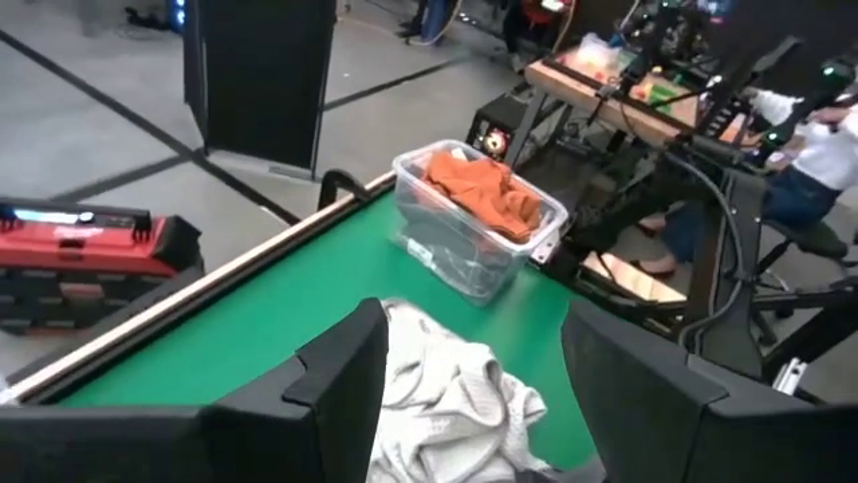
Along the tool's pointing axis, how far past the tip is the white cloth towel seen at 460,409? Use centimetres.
27.7
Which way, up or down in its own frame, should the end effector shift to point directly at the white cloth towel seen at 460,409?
down
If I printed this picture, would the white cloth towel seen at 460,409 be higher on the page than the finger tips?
no
